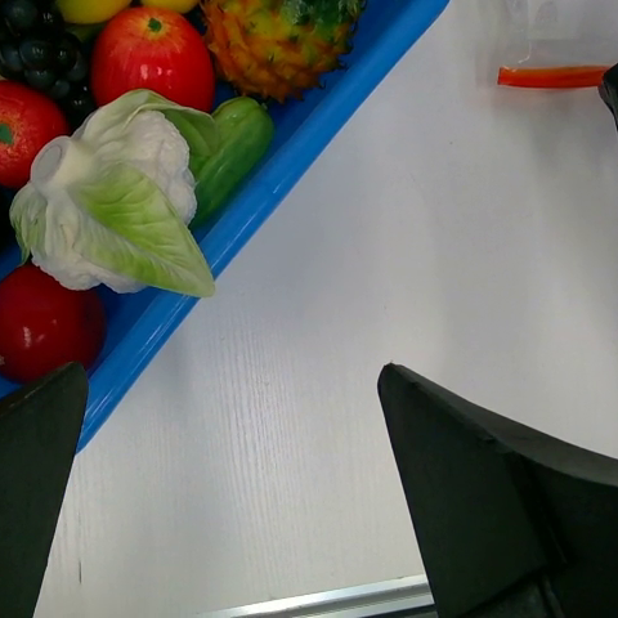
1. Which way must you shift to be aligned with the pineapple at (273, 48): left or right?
Right.
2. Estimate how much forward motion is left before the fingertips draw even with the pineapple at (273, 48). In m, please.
0.238 meters.
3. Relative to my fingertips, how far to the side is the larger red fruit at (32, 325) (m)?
Left: 0.116 meters.
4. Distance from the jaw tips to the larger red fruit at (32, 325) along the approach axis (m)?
0.093 meters.
